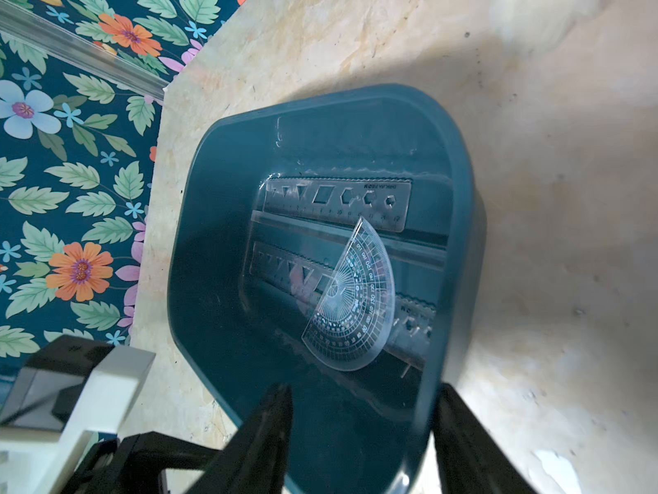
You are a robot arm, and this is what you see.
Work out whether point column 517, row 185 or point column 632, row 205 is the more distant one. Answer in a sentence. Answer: Of point column 517, row 185 and point column 632, row 205, the one with the larger depth is point column 517, row 185.
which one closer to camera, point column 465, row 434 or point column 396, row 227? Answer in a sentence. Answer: Of the two, point column 465, row 434 and point column 396, row 227, the one nearest the camera is point column 465, row 434.
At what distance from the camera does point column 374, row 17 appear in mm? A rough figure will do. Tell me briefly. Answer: The depth at point column 374, row 17 is 205 mm.
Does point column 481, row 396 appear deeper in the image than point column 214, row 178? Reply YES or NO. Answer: NO
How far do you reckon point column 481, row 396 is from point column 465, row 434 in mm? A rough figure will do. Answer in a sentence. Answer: The vector from point column 481, row 396 to point column 465, row 434 has a length of 80 mm.
